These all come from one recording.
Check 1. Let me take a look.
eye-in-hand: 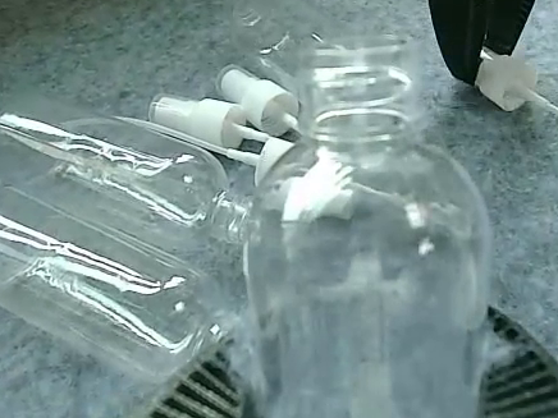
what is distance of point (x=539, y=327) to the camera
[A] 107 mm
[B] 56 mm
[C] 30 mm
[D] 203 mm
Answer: D
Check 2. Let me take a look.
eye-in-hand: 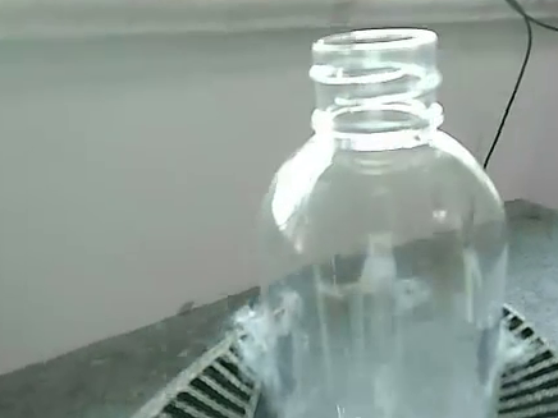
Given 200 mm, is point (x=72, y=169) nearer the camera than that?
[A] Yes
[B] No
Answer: B
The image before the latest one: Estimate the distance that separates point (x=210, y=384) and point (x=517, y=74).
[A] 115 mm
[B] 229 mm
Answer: B
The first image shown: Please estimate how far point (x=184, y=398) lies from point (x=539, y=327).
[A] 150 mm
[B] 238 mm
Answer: A
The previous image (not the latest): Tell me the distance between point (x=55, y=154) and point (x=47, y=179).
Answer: 16 mm
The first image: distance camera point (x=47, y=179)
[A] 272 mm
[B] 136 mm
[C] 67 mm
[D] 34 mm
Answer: A
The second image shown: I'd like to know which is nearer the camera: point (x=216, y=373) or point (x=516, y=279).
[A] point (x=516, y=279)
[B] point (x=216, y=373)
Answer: B
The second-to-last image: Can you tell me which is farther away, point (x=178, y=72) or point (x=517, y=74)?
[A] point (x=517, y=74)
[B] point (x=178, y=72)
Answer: B
